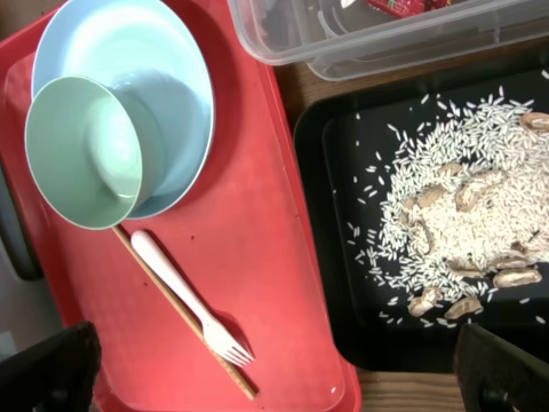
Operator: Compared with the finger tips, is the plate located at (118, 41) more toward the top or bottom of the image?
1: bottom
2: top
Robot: 2
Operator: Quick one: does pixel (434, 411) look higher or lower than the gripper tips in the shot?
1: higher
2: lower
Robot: 2
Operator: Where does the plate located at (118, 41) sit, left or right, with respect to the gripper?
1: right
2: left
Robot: 2
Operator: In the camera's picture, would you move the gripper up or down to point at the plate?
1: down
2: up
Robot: 2
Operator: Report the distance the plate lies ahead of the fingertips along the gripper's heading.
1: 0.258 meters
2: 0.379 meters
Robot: 1
